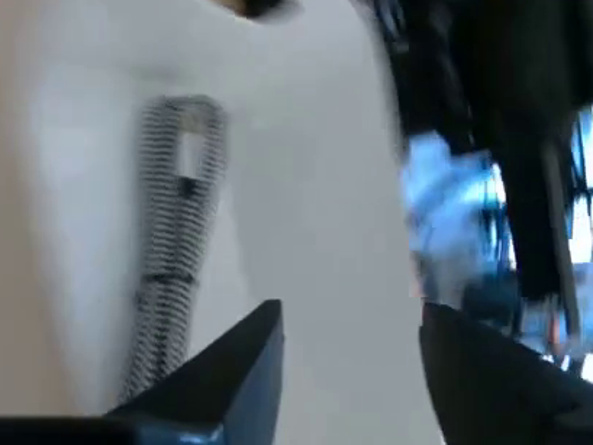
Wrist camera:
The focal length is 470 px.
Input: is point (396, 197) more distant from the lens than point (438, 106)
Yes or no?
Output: no
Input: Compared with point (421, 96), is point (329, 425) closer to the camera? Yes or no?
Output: yes
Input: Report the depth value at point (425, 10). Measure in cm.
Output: That's 24.3cm.
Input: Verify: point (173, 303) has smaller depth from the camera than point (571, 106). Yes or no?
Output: yes
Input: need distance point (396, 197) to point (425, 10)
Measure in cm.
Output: Roughly 11.8cm.
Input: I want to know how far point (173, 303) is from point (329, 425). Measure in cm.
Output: roughly 8.3cm
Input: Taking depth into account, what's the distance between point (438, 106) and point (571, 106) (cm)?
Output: They're about 6.5cm apart.
